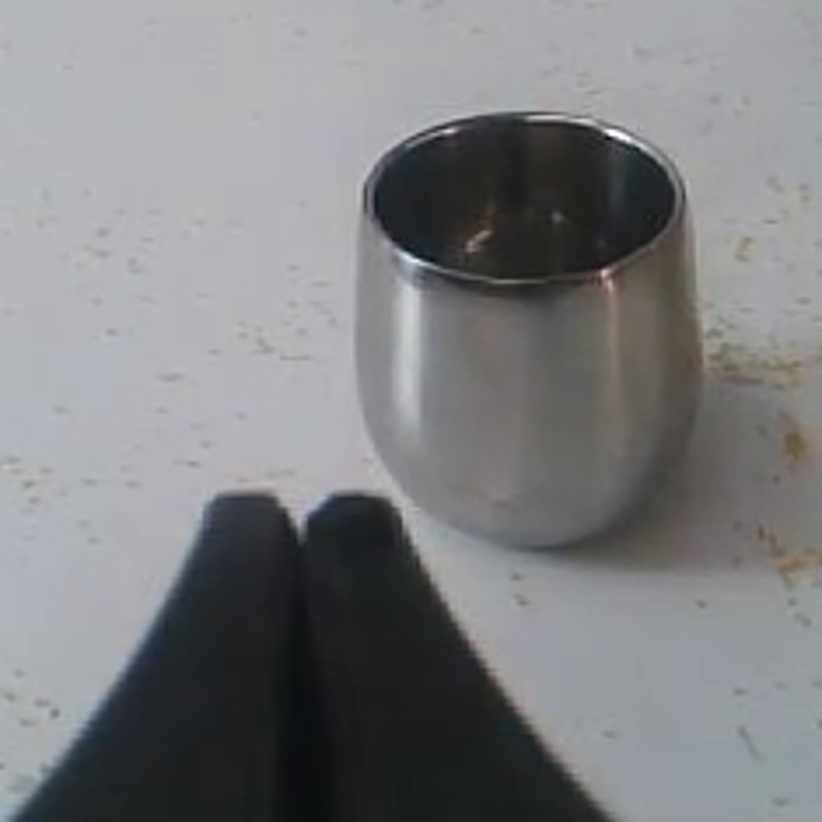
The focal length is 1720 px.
Query: Grasp planning: width of the small steel cup near 526,313?
Result: approx. 0.070 m
Query: What depth does the camera see the small steel cup near 526,313 at?
Result: approx. 0.332 m
